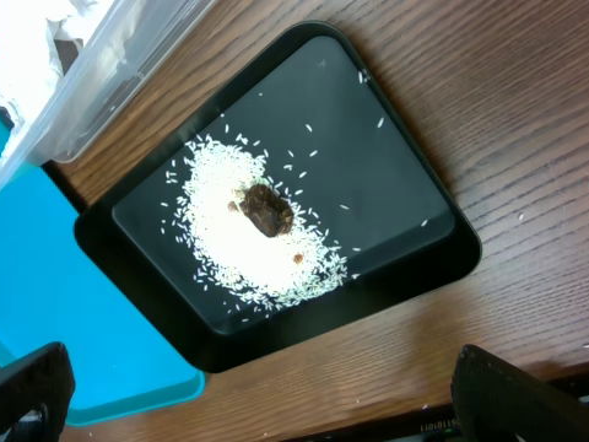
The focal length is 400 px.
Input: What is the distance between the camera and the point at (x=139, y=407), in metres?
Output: 0.466 m or so.
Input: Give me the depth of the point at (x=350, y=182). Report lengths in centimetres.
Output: The depth is 28.9 cm.
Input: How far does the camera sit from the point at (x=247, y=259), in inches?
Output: I'd estimate 13.4 in.
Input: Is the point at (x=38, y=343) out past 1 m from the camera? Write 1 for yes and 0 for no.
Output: 0
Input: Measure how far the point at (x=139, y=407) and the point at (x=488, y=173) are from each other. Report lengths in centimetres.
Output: Looks like 45.0 cm.
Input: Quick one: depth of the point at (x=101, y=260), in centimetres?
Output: 33.5 cm, roughly.
